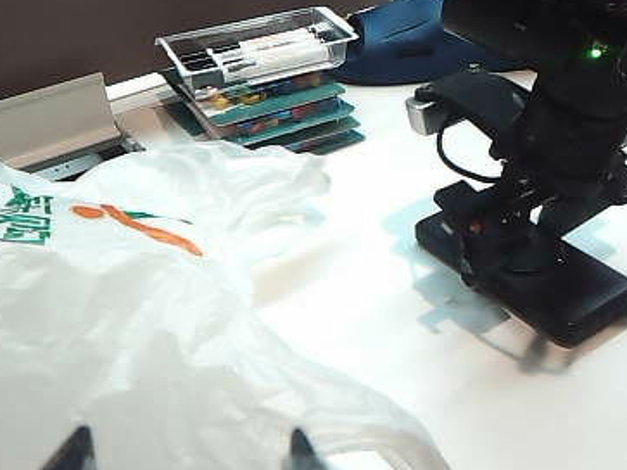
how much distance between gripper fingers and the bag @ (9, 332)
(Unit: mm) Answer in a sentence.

The fingertips are 262 mm from the bag @ (9, 332).

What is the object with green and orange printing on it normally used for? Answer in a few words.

Carrying shopping or other items

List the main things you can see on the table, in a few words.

White plastic bag, clear tray of markers, stacked teal trays, black robotic device, dark blue item

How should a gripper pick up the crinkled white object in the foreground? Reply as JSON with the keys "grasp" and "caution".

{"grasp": "pinch a gathered fold or a handle of the plastic", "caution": "lift slowly, as the thin plastic can tear or slip and its contents are not visible"}

